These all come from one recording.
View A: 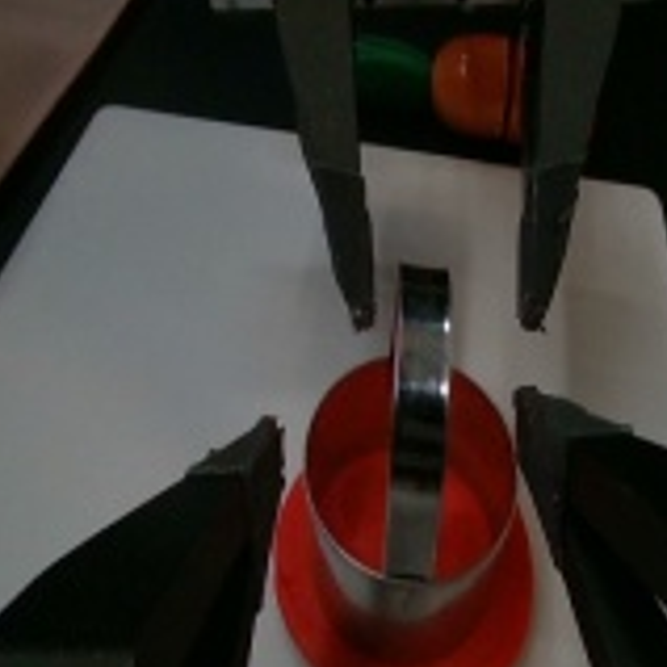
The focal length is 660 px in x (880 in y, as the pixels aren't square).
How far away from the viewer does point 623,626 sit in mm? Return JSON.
{"result_mm": 108}
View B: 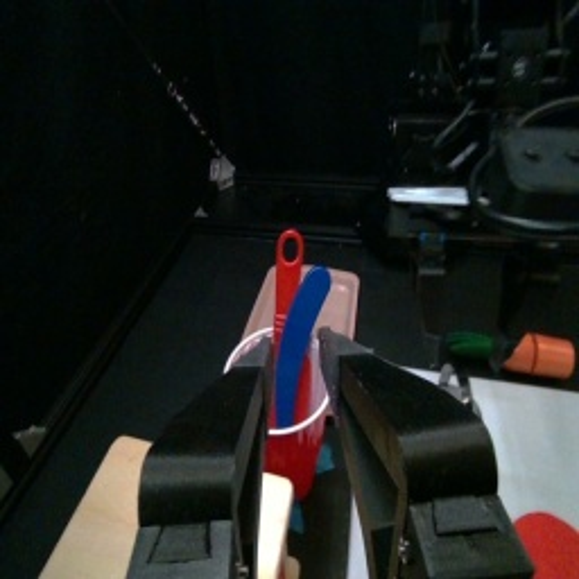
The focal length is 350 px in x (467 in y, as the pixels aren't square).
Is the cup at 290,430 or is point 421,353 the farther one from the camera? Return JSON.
{"result": "point 421,353"}
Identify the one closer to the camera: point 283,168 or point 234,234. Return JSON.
{"result": "point 234,234"}
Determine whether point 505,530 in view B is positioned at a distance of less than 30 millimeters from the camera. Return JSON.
{"result": false}
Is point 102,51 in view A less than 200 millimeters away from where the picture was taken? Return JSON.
{"result": false}
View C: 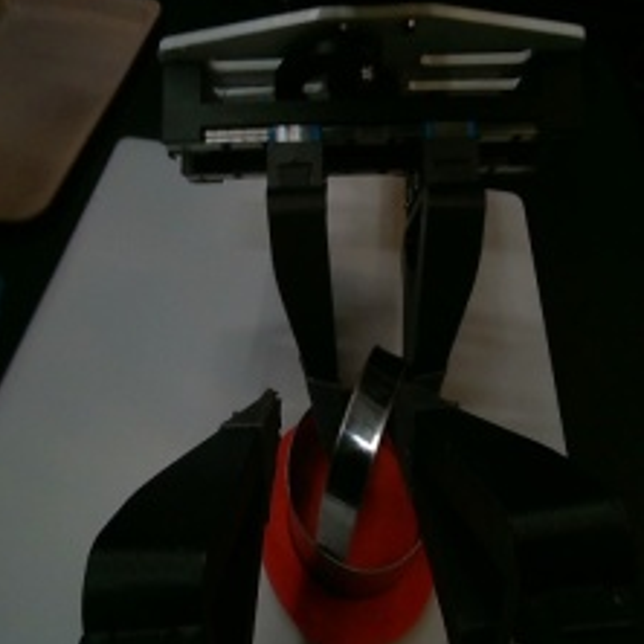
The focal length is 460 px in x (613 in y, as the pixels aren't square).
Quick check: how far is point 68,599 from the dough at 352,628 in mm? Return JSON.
{"result_mm": 106}
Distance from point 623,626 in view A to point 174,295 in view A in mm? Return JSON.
{"result_mm": 195}
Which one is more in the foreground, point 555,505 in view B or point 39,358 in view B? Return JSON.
{"result": "point 555,505 in view B"}
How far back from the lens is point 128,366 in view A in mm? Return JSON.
{"result_mm": 240}
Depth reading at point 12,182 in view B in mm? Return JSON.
{"result_mm": 364}
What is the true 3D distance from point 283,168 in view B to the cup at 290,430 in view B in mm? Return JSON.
{"result_mm": 611}
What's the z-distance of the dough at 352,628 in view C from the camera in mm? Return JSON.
{"result_mm": 153}
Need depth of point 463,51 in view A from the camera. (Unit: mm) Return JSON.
{"result_mm": 291}
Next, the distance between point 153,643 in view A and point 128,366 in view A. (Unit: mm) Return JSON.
{"result_mm": 172}
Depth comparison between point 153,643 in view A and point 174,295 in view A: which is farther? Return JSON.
{"result": "point 174,295 in view A"}
